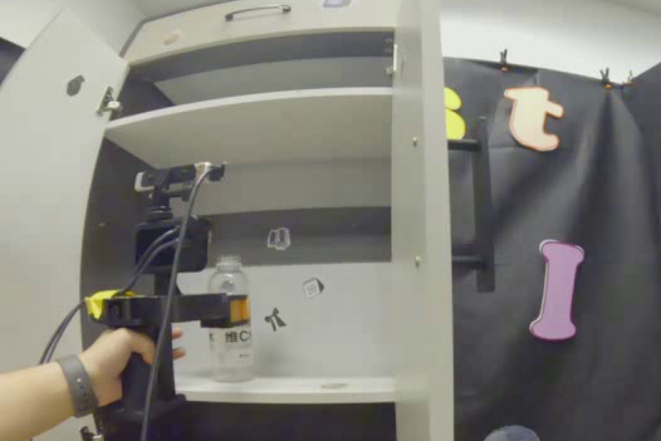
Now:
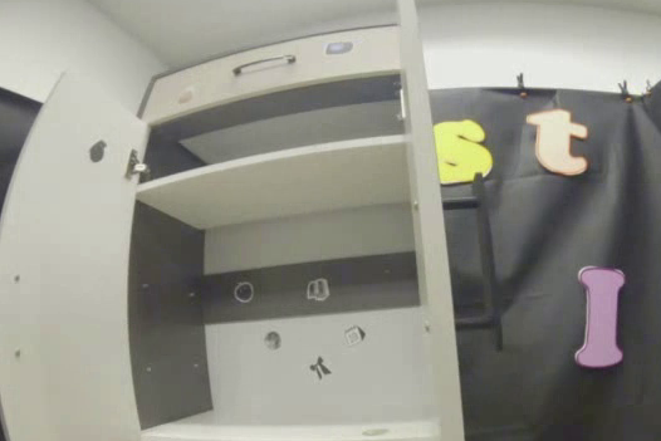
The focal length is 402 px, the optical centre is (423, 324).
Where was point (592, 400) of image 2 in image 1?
[544, 372]
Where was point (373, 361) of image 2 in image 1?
[332, 314]
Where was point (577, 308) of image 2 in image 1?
[535, 279]
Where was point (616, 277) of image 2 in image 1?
[576, 252]
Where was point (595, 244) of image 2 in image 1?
[558, 219]
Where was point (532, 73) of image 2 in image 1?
[516, 51]
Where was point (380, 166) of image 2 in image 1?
[361, 118]
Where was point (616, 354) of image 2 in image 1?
[570, 329]
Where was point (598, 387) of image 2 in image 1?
[551, 360]
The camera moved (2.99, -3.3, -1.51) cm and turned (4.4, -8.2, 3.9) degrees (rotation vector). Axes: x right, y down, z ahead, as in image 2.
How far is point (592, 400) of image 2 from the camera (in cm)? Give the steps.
In image 1: (544, 372)
Lens distortion: too large to triangulate
Depth ≈ 105.4 cm
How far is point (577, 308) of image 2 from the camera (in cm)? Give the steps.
In image 1: (535, 279)
Lens distortion: too large to triangulate
Depth ≈ 105.4 cm
